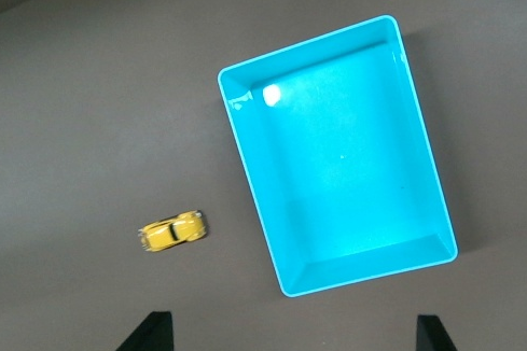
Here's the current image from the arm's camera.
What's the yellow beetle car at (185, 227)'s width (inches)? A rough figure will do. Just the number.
2

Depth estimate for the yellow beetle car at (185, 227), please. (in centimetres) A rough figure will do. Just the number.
66

